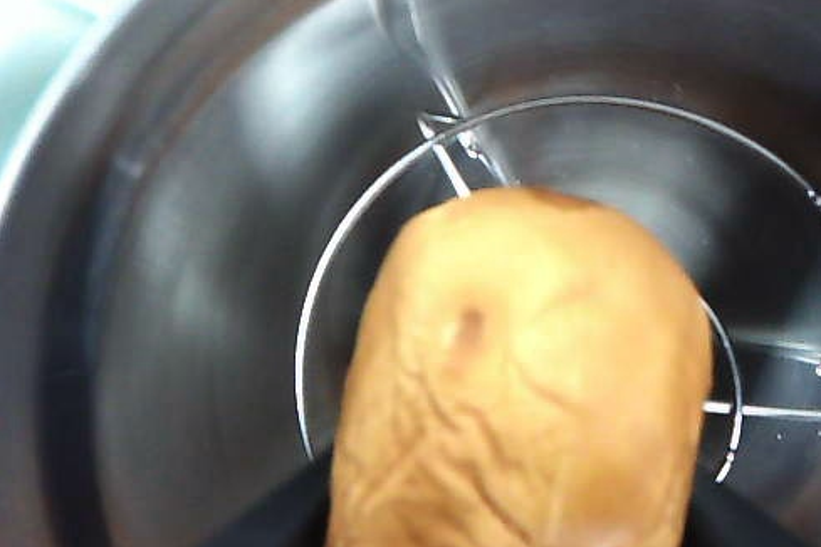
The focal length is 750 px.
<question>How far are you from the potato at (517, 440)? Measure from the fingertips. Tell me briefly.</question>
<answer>The distance from the fingertips to the potato at (517, 440) is 0.045 meters.</answer>
